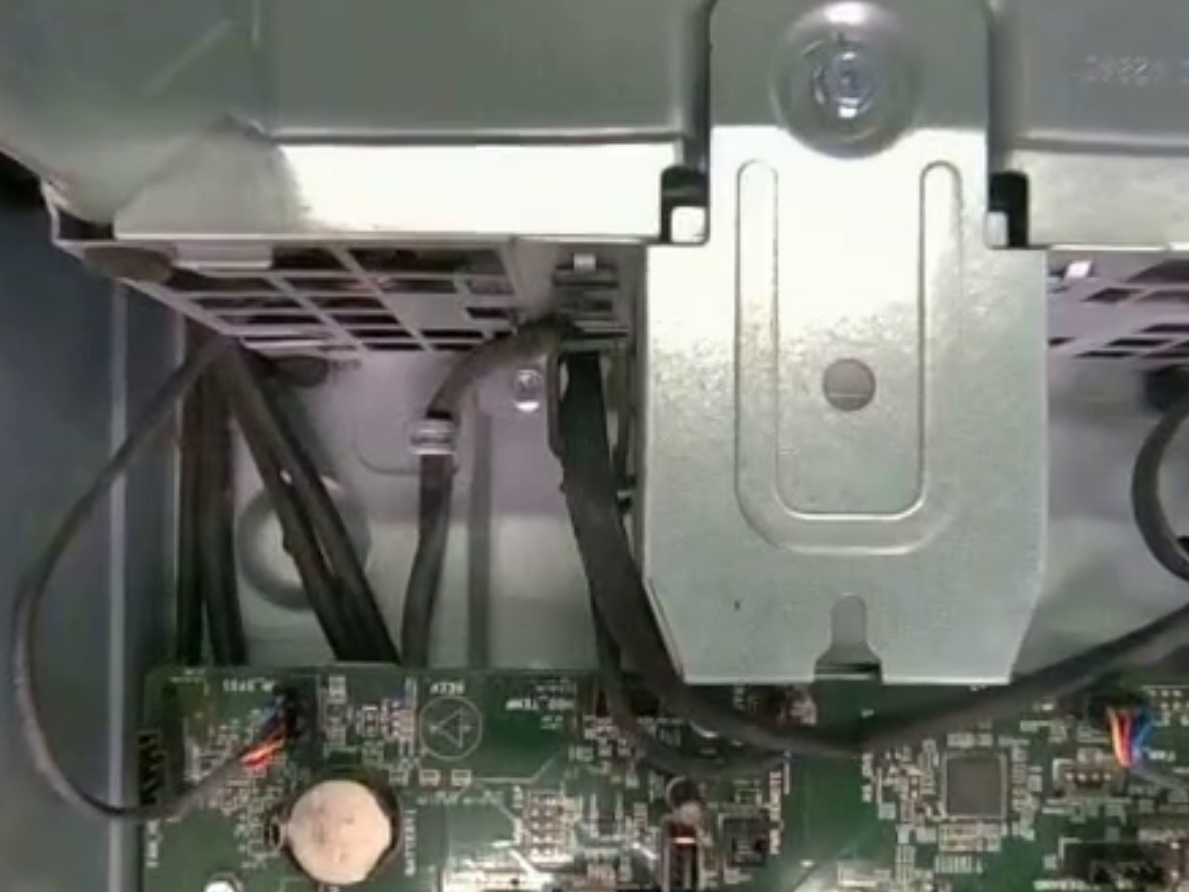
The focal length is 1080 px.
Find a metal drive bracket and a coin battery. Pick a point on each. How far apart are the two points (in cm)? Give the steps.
Metal drive bracket: pixel (839, 322), depth ≈ 12.8 cm
Coin battery: pixel (338, 828), depth ≈ 20.4 cm
Offset in the image plane ≈ 11.3 cm
Depth offset = 20.4 - 12.8 = 7.6 cm
Total distance = √(offset in the image plane² + depth offset²) = √(11.3² + 7.6²) = 13.6 cm
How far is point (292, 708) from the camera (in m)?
0.20
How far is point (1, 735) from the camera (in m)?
0.17
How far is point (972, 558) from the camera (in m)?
0.13
